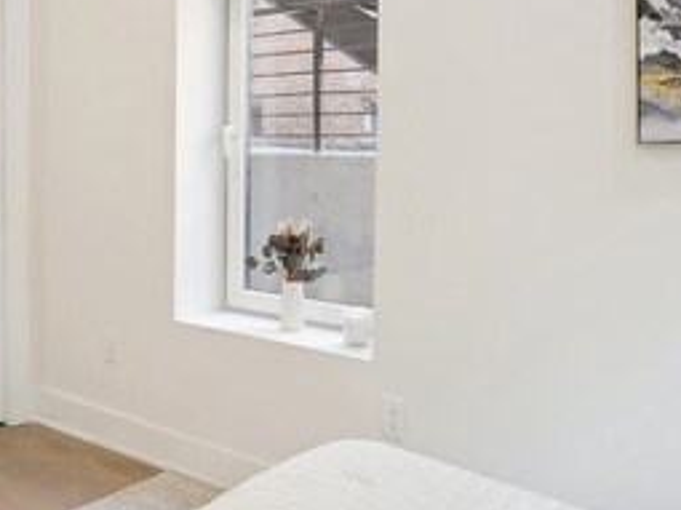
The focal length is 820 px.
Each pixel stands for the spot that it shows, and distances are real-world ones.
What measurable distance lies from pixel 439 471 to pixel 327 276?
1343 millimetres

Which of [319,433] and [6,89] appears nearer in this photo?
[319,433]

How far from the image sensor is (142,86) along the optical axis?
3.05m

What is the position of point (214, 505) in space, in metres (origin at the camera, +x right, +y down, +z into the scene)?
(-0.23, 0.45, 1.55)

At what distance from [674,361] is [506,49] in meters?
0.87

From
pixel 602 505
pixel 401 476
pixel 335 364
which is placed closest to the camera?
pixel 401 476

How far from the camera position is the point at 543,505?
5.35 ft

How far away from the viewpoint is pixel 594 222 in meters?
2.15

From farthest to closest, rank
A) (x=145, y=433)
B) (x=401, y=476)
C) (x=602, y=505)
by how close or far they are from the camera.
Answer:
(x=145, y=433), (x=602, y=505), (x=401, y=476)

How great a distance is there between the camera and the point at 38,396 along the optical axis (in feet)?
11.7

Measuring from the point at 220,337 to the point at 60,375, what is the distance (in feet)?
3.20

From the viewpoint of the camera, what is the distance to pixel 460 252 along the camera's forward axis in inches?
93.2

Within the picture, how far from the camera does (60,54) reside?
3.32m

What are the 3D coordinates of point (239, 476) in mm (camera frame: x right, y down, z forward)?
(-359, 742, 2917)

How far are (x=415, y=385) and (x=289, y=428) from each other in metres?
0.51

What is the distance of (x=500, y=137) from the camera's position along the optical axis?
2264 mm

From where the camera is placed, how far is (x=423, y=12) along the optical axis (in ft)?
7.70

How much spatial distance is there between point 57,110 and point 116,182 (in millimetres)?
490

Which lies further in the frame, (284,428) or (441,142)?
(284,428)

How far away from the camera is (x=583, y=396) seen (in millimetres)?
2217

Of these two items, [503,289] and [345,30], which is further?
[345,30]

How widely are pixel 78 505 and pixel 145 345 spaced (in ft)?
2.07

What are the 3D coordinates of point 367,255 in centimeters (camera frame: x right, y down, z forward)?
(8, -1, 291)
